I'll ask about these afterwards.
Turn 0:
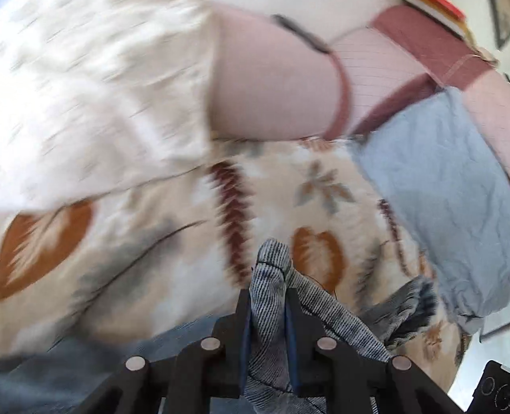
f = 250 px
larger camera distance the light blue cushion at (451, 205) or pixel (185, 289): the light blue cushion at (451, 205)
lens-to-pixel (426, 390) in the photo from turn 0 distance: 4 cm
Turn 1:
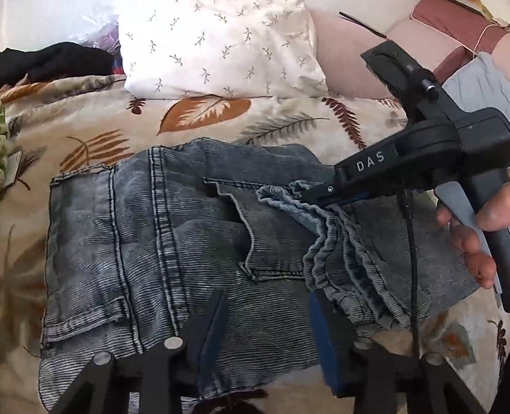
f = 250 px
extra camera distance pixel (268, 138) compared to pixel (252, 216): 16 cm
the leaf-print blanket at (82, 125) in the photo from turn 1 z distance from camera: 29 cm
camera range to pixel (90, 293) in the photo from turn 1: 11 cm
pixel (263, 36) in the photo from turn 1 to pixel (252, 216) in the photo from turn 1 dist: 35 cm
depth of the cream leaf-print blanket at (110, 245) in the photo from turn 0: 24 cm
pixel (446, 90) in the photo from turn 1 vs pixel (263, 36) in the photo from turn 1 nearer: pixel (263, 36) in the photo from turn 1
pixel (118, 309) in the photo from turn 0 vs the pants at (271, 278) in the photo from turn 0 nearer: the pants at (271, 278) in the photo from turn 0
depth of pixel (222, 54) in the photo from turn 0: 34 cm
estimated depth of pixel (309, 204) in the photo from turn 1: 18 cm
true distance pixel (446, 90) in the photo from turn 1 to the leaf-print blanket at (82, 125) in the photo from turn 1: 95 cm
